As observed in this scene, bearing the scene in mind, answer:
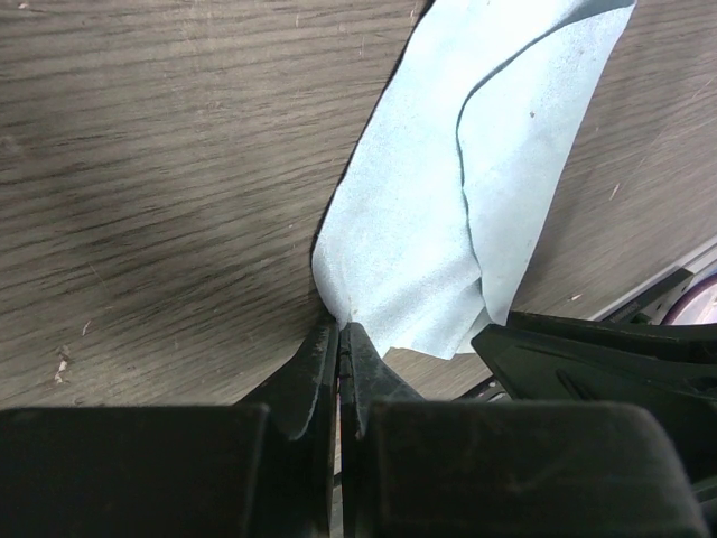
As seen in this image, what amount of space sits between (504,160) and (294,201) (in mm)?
77

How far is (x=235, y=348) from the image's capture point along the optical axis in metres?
0.131

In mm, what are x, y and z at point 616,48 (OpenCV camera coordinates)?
(90, -77, 170)

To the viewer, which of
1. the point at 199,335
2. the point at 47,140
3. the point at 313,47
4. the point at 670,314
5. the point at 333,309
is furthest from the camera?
the point at 670,314

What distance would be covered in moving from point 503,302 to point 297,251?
0.109m

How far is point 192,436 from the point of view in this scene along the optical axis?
3.3cm

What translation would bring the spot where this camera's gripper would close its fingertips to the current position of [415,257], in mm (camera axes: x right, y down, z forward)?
(25, -23, 8)

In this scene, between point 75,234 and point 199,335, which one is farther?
point 199,335

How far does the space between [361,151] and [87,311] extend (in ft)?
0.237

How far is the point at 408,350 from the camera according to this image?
0.626 ft

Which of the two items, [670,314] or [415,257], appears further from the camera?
[670,314]

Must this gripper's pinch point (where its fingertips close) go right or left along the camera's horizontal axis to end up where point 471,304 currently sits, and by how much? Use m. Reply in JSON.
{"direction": "right", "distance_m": 0.051}

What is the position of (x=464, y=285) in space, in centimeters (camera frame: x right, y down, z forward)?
(3.9, 0.6, 18.2)

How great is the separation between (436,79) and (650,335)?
136mm

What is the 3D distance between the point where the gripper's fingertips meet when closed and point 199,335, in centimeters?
4.4

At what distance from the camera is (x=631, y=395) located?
171 mm

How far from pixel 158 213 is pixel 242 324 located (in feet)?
0.137

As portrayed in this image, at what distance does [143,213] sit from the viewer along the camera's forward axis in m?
0.095

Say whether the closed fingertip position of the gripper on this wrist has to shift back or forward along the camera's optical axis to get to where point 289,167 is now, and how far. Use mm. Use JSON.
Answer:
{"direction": "back", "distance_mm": 38}

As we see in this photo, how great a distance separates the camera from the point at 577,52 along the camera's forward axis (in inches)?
5.95

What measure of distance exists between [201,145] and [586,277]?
237mm

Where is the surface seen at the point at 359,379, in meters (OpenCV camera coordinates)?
(0.000, 0.022, 0.095)

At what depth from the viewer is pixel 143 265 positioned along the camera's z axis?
0.331 feet

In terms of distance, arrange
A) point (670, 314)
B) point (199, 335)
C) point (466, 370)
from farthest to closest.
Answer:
1. point (670, 314)
2. point (466, 370)
3. point (199, 335)

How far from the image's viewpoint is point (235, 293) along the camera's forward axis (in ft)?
0.397

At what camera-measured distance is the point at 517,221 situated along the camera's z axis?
17.9 cm

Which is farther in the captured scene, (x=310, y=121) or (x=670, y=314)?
(x=670, y=314)
